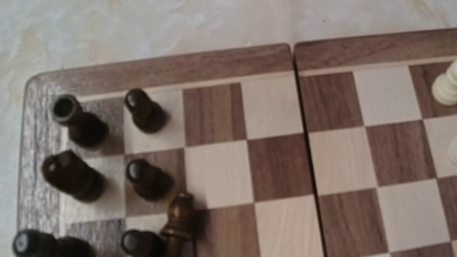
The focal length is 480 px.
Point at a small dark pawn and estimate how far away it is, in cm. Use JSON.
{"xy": [148, 117], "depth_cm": 21.7}
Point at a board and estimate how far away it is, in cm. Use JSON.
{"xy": [230, 141], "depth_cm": 22.7}
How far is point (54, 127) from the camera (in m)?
0.227
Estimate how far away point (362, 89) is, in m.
0.241
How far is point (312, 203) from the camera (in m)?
0.216
